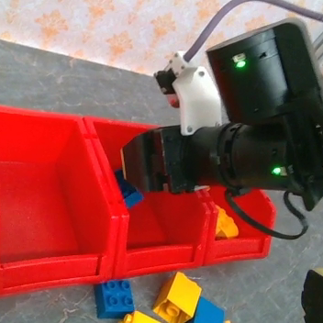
Prompt: From the wrist cam's point of view, where is the blue brick at (117, 298) relative to the gripper's aim, horizontally and vertically? Measure in centimetres. Just the number. Count right and down as positive.
Response: -0.6, 20.1

Prompt: Is the blue brick at (117, 298) beyond where the jaws end up after a 10 cm advance along their pointing direction? True or false?
Response: true

